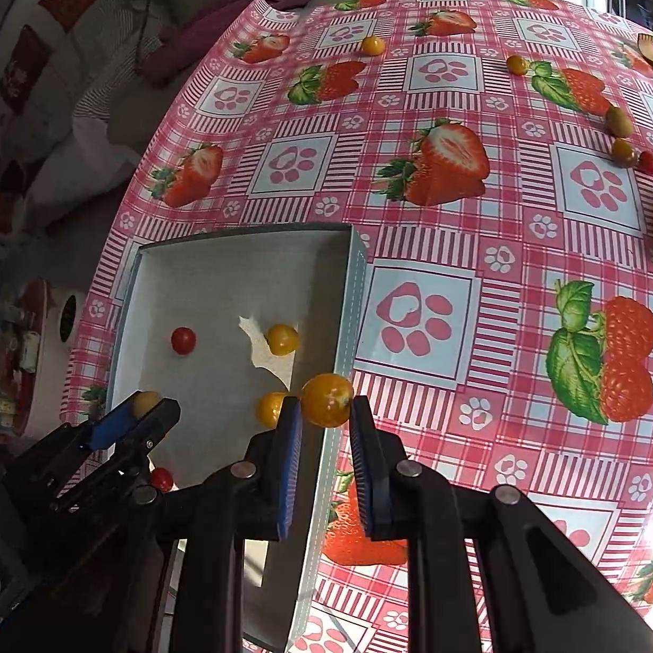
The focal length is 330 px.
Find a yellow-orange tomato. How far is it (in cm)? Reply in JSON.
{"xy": [326, 394], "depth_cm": 11.7}
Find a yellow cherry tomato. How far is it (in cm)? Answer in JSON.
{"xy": [282, 339], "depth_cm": 20.1}
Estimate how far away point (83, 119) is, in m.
0.768
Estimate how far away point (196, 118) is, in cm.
31.2
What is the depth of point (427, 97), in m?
0.223
